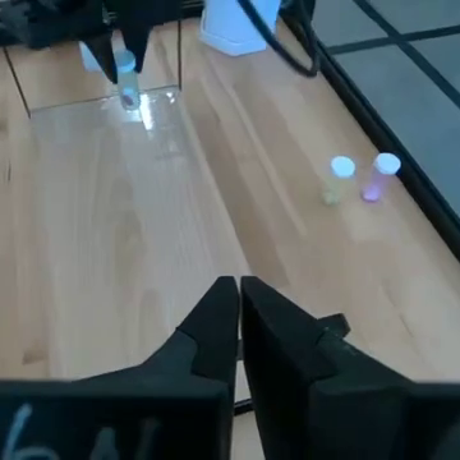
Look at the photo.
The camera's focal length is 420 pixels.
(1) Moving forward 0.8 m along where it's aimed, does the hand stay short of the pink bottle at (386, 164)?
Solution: No.
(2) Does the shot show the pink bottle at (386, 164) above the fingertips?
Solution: Yes.
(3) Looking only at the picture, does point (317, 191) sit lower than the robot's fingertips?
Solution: No.
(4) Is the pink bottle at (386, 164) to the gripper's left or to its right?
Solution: I'm going with right.
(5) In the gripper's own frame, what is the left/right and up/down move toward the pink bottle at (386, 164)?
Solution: It's 0.206 m right and 0.043 m down.
